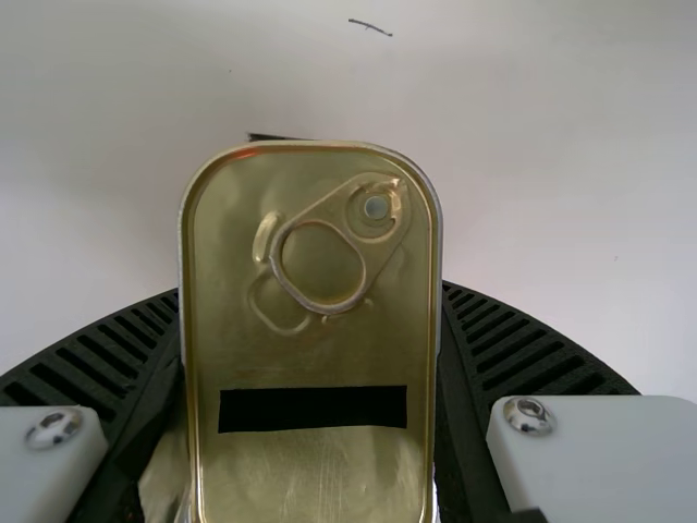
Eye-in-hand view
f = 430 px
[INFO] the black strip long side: 41 mm
